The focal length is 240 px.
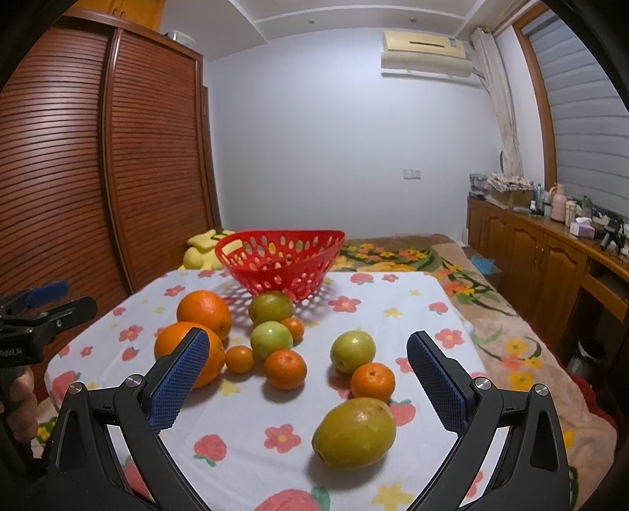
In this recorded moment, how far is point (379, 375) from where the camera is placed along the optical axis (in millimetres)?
206

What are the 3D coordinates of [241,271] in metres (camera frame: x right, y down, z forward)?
(-0.100, 0.017, 0.354)

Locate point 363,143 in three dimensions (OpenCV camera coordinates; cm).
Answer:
(49.3, -105.2, 196.0)

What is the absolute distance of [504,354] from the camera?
0.497 m

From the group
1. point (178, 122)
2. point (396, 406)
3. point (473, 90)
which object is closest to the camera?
point (396, 406)

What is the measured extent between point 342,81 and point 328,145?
65.8cm

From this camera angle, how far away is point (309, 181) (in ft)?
7.154

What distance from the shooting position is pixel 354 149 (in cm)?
199.9

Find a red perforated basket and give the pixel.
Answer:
(281, 261)

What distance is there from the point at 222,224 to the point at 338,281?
2.288 m

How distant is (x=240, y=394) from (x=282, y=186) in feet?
7.183

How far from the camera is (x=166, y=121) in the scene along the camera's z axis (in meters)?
0.929

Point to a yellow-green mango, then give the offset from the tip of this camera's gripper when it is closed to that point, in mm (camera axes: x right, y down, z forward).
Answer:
[354, 432], offset (31, 83, 6)

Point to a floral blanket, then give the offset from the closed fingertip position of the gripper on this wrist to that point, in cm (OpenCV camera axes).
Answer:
(452,267), offset (74.2, 0.3, 96.2)

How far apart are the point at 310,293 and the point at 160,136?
3.613 ft

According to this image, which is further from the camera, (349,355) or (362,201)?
(362,201)

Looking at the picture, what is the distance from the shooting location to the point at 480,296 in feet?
2.640

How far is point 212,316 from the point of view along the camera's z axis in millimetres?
288

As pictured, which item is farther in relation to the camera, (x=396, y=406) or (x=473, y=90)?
(x=473, y=90)

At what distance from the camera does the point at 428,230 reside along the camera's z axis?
7.032 feet
